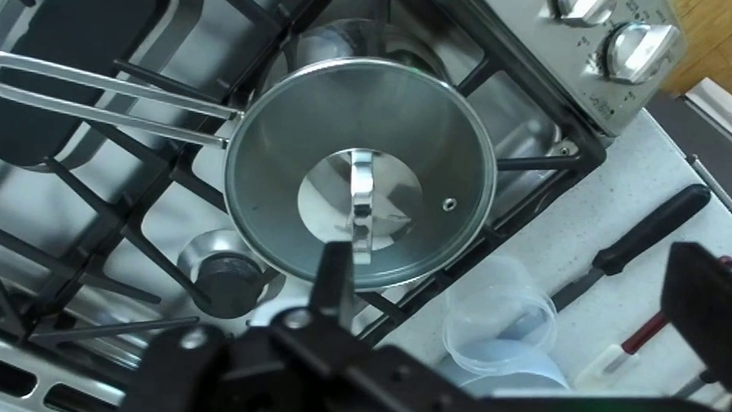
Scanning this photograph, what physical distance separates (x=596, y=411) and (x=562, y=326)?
62.1cm

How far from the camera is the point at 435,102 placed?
1.127 ft

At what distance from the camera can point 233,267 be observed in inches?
23.60

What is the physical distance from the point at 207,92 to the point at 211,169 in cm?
7.7

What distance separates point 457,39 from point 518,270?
0.919 ft

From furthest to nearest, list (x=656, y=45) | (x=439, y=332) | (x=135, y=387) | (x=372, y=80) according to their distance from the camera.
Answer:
(x=439, y=332) > (x=656, y=45) > (x=372, y=80) > (x=135, y=387)

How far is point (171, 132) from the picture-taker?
36.1 centimetres

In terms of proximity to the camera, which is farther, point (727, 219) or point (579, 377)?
point (579, 377)

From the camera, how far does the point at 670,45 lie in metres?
0.457

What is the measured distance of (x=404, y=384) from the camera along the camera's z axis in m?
0.090

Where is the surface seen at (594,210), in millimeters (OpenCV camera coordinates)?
(234, 4, 581)

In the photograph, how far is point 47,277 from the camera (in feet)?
1.956

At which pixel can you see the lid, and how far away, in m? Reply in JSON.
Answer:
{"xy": [353, 104], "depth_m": 0.342}

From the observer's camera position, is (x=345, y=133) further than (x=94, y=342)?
No

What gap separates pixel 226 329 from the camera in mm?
623

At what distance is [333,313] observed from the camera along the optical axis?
12.5 centimetres

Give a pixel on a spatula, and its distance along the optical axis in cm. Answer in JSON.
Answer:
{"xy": [612, 358], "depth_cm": 69.9}

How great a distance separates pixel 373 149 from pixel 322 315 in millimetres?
238

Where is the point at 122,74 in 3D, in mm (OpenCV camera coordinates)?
(-194, -105, 471)
